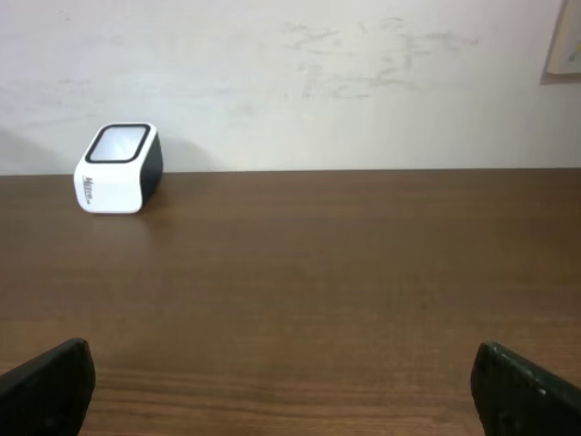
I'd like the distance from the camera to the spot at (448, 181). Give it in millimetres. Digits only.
587

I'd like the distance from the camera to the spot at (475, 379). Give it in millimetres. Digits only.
95

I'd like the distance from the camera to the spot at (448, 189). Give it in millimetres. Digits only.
561

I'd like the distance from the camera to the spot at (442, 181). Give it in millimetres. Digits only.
587

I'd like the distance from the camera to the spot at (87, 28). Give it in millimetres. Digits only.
538

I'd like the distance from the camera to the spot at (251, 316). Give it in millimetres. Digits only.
345

